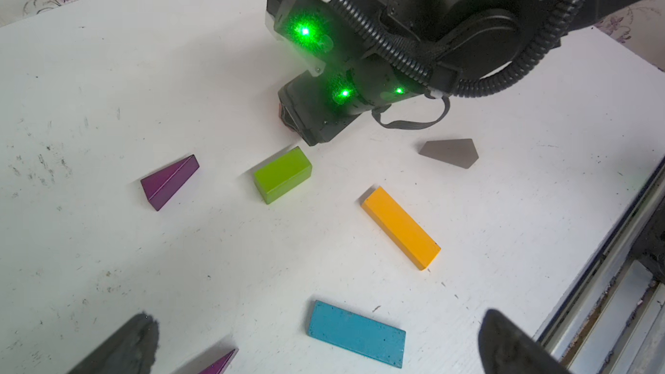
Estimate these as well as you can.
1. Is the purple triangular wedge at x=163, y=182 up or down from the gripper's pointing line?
It's down in the gripper's frame.
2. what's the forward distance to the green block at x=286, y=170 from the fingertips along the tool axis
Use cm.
Approximately 25.0 centimetres.
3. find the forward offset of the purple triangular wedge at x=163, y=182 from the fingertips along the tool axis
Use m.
About 0.226 metres along the axis.
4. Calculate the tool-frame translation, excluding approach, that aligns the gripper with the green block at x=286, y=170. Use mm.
The gripper should go 35 millimetres left and 102 millimetres down.
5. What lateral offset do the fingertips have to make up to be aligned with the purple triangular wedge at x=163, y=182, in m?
It's 0.161 metres left.
